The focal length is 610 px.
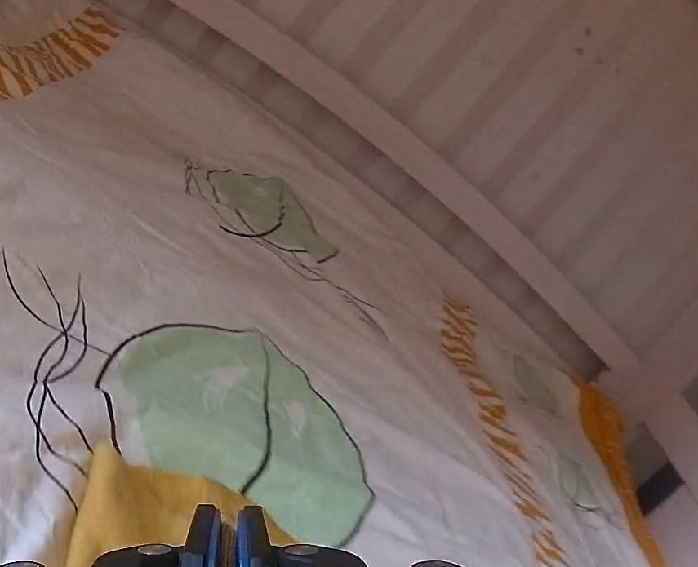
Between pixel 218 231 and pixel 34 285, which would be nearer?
pixel 34 285

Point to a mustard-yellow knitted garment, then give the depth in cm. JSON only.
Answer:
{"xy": [117, 499], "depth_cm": 29.8}

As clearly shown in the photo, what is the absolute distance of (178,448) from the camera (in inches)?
14.98

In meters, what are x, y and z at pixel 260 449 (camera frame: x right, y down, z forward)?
(-0.066, 0.126, 0.445)

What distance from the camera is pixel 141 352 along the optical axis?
443mm

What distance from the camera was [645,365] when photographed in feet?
4.72

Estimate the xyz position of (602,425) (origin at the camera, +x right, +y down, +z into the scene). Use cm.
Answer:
(58.7, 29.4, 127.2)

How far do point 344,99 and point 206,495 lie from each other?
36.72 inches

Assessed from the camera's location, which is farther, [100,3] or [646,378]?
[646,378]

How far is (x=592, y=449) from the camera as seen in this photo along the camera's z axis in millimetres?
1167

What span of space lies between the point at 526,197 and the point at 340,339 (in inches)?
29.71

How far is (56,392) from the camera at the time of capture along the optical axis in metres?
0.34

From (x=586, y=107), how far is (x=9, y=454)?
1.29 m

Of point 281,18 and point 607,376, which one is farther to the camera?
point 607,376

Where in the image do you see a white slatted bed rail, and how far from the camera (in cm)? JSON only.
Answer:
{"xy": [402, 2], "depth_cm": 112.4}

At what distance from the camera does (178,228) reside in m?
0.67

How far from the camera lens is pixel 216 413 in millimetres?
445

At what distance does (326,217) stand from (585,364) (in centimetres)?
77.6

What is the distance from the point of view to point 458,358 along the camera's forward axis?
1.07 meters
